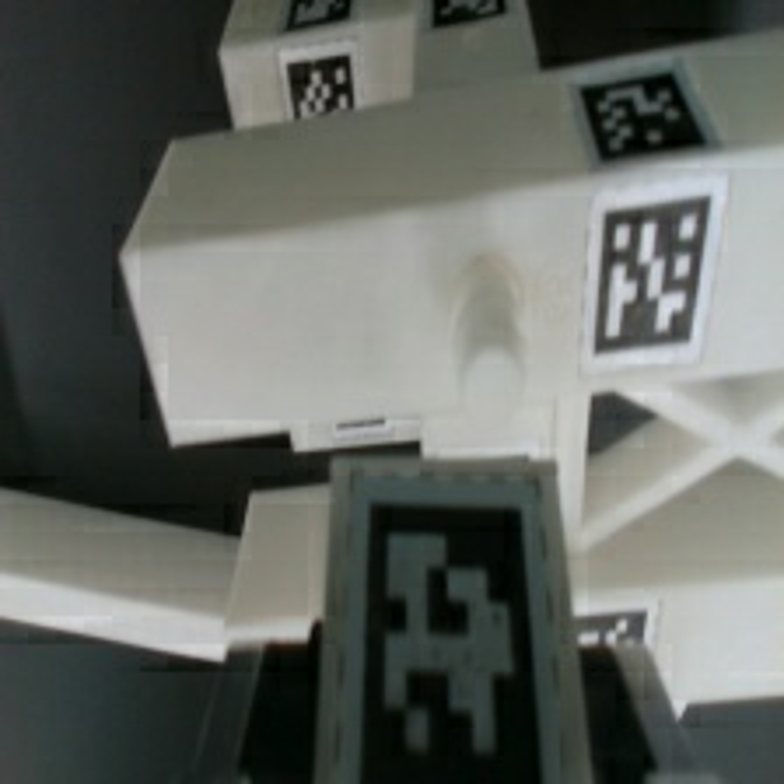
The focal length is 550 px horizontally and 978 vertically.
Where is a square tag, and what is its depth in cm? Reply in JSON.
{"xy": [652, 250], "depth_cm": 10.8}
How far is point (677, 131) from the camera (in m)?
0.106
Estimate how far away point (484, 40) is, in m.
0.142
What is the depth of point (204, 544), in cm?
28.3
